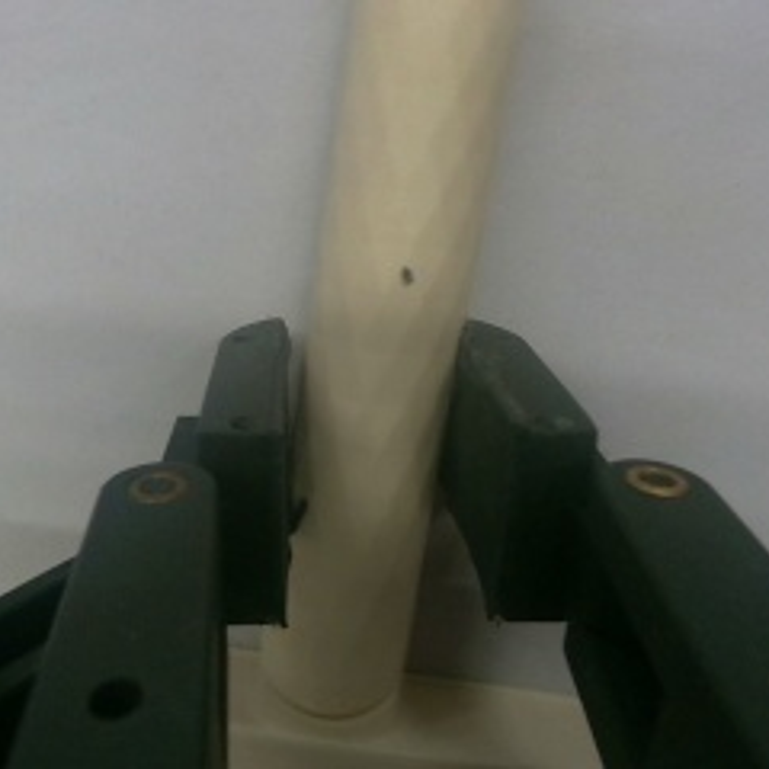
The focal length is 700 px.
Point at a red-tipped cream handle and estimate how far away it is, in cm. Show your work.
Location: (402, 322)
Edges: (305, 340), (451, 364)
Span in pixels = sqrt((451 - 305)^2 + (364 - 340)^2) = 148 px
Actual span ≈ 1.9 cm
Depth = focal length * actual span / span in pixels = 700 * 1.9 / 148 = 9.0 cm
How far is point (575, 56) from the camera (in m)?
0.11
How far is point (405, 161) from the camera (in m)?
0.08
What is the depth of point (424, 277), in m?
0.08
